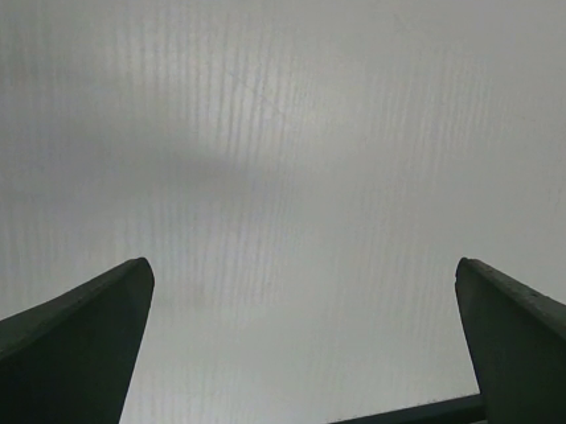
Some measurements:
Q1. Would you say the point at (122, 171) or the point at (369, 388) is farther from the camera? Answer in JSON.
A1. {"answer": "point at (369, 388)"}

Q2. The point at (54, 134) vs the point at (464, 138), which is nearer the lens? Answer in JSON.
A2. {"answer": "point at (54, 134)"}

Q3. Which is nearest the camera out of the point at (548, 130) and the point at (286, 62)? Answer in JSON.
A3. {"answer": "point at (286, 62)"}

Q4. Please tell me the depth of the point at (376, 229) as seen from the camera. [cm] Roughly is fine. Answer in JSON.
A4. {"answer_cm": 25}

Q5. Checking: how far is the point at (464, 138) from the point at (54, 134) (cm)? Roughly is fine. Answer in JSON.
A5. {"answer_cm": 19}

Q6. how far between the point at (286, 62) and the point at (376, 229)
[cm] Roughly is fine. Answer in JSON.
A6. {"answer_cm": 9}

